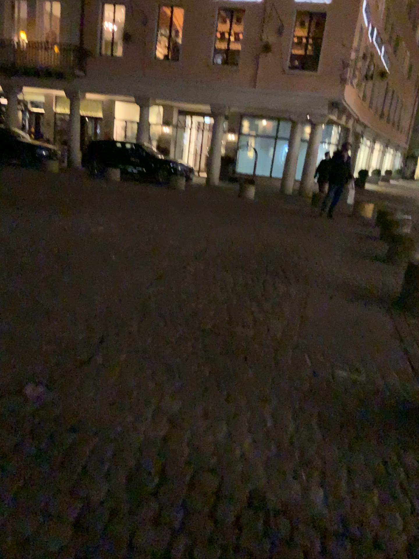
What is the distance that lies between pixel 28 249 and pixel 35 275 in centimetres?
79

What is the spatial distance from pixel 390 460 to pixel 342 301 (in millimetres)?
2363

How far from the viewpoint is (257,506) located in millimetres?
1581

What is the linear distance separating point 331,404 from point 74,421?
1.25m

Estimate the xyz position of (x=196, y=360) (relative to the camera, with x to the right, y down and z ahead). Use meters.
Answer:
(-0.07, 0.49, 2.62)

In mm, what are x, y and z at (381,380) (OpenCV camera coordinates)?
(1009, 621, 2699)

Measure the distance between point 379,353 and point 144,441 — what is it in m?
1.90

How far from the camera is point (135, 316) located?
3.13 m

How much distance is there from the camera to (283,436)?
6.55ft

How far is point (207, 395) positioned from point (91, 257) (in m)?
2.47

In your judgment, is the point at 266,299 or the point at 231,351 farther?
the point at 266,299

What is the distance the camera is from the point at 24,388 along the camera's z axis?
208 cm

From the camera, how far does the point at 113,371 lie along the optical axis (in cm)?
235

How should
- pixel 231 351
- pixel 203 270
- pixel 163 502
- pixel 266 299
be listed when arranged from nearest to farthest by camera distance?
1. pixel 163 502
2. pixel 231 351
3. pixel 266 299
4. pixel 203 270

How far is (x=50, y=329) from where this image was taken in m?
2.72

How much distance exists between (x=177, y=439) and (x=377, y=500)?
784 mm

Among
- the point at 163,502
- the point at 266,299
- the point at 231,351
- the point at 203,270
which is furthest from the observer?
the point at 203,270

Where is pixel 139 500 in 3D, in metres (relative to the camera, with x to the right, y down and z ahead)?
(-0.23, 0.75, 1.53)

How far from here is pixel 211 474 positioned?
171cm

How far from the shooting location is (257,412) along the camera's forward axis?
7.08 ft

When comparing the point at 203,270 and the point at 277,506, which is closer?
the point at 277,506

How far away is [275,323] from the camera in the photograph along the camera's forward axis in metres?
3.40

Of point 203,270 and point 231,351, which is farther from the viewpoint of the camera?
point 203,270
